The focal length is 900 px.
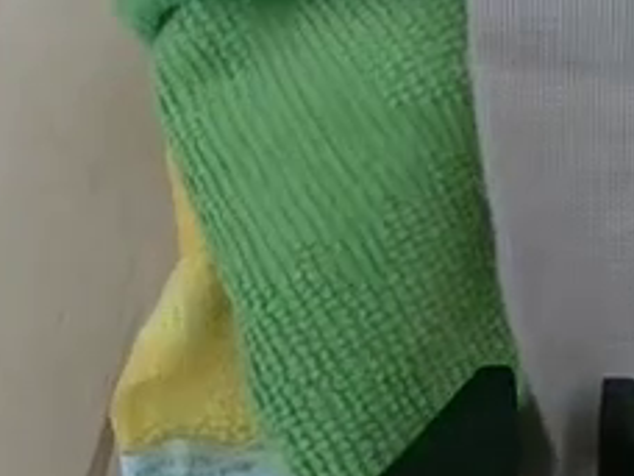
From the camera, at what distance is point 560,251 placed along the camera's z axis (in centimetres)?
10.8

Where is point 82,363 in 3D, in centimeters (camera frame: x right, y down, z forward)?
(-4.0, 2.2, 16.7)

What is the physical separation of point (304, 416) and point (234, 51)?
4.9cm

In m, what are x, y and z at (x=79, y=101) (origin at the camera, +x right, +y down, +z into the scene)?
(-0.040, -0.023, 0.164)

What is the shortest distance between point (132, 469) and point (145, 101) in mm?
62

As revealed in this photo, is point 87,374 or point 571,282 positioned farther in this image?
point 87,374

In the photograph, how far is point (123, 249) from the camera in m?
0.164

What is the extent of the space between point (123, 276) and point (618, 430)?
0.101 meters

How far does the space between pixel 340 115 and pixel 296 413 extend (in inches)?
1.50

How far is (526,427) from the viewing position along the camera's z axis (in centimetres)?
10.8

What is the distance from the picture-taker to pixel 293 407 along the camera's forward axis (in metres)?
0.115

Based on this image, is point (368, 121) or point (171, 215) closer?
point (368, 121)

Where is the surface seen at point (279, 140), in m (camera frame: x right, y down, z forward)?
(-0.004, -0.013, 0.119)

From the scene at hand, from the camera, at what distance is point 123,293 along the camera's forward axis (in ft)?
0.541

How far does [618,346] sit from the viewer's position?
108 millimetres

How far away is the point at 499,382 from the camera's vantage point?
9.7cm

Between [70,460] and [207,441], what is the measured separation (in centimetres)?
4.1

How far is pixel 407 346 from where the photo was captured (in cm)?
11.2

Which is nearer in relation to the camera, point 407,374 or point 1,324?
point 407,374

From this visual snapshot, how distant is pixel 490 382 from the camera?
9.7 cm

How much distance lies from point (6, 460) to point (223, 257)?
0.075 meters
